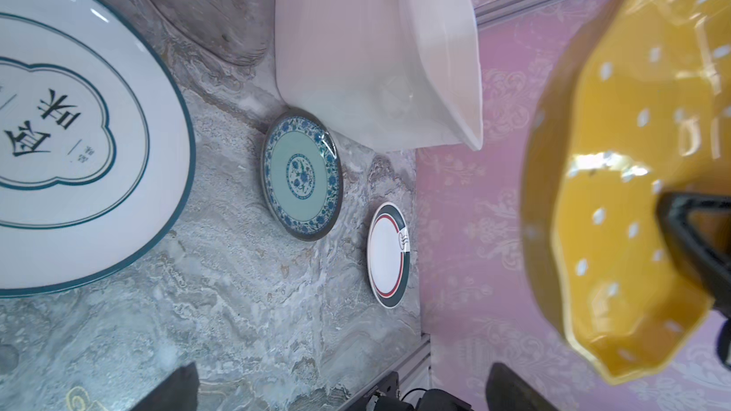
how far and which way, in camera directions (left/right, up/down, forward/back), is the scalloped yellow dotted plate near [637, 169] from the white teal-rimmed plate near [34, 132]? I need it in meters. 0.344 metres to the right, 0.023 metres down and 0.020 metres back
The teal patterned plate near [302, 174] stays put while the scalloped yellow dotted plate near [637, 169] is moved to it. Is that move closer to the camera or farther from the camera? farther
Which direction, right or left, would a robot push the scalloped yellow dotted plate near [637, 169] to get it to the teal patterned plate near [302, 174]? left
